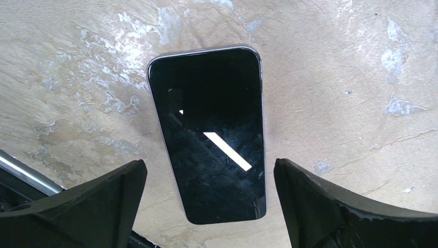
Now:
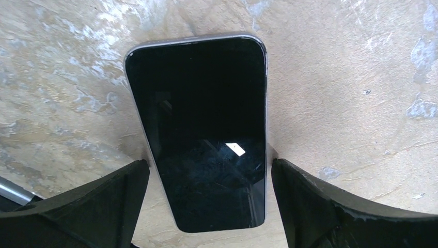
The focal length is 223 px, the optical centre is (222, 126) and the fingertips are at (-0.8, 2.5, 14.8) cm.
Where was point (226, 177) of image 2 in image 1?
[230, 169]
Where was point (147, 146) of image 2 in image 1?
[163, 142]
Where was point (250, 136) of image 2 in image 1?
[250, 131]
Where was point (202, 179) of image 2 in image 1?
[209, 171]
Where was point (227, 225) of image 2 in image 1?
[232, 217]
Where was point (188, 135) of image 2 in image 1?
[197, 131]
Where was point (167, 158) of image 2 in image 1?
[179, 151]
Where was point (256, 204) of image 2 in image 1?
[258, 195]
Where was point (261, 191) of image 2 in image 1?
[262, 183]
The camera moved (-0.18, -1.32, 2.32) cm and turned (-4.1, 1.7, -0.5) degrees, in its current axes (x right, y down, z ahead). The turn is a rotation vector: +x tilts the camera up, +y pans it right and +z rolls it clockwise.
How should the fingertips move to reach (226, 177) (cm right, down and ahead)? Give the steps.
Match in image 1: (230, 169)
Lens distortion: small
Corrected for the turn = (230, 169) rotated by (4.1, -1.7, 0.5) degrees = (223, 153)
Parallax in y = 153 - 177 = -24 px
Pixels from centre = 153 - 126 = 27 px
Depth = (focal length · move down - pixels from centre · move ahead) / parallax = (223 · (-1.32) - 27 · 2.32) / (-24) = (-294.36 - 62.64) / (-24) = -357 / (-24) = 14.9 cm
Right of the camera = (x - centre x) · depth / focal length = (226 - 222) · 14.9 / 223 = 0.3 cm
Down from the camera = (y - centre y) · depth / focal length = (177 - 126) · 14.9 / 223 = 3.4 cm
From the fingertips = (right, down, depth) - fingertips = (0.3, 3.4, 14.9) - (-0.8, 2.5, 14.8) = (1.1, 0.9, 0.1) cm
Would the fingertips close on that exact spot? yes
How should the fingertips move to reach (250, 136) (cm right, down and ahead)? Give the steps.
Match in image 1: (250, 131)
Lens distortion: small
Corrected for the turn = (250, 131) rotated by (4.1, -1.7, 0.5) degrees = (243, 115)
Parallax in y = 115 - 136 = -21 px
Pixels from centre = 115 - 126 = -11 px
Depth = (focal length · move down - pixels from centre · move ahead) / parallax = (223 · (-1.32) - (-11) · 2.32) / (-21) = (-294.36 - (-25.52)) / (-21) = -268.84 / (-21) = 12.8 cm
Right of the camera = (x - centre x) · depth / focal length = (250 - 222) · 12.8 / 223 = 1.6 cm
Down from the camera = (y - centre y) · depth / focal length = (136 - 126) · 12.8 / 223 = 0.6 cm
From the fingertips = (right, down, depth) - fingertips = (1.6, 0.6, 12.8) - (-0.8, 2.5, 14.8) = (2.4, -1.9, -2.0) cm
Would the fingertips close on that exact spot? no
